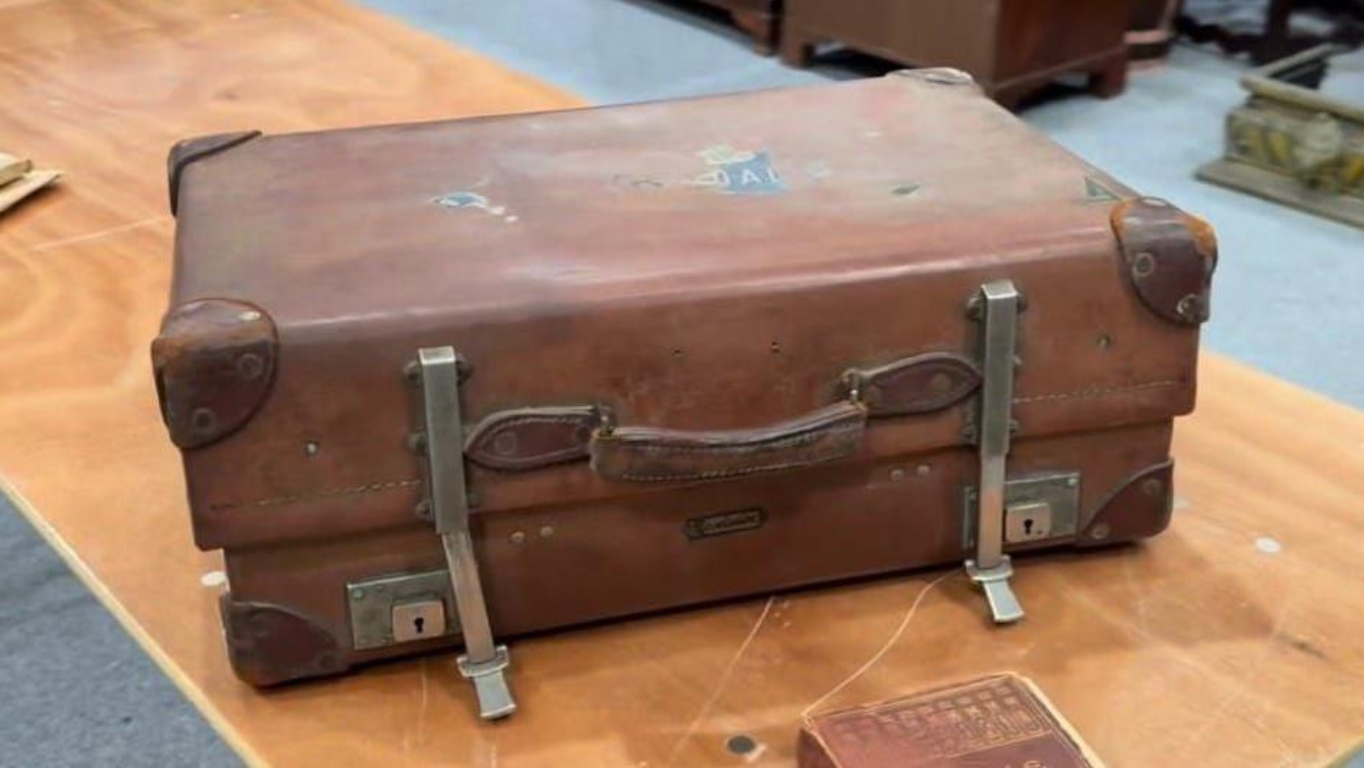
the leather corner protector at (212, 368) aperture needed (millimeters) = 66
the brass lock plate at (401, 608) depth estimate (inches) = 54
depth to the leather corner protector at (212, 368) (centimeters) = 129
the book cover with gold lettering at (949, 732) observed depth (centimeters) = 127
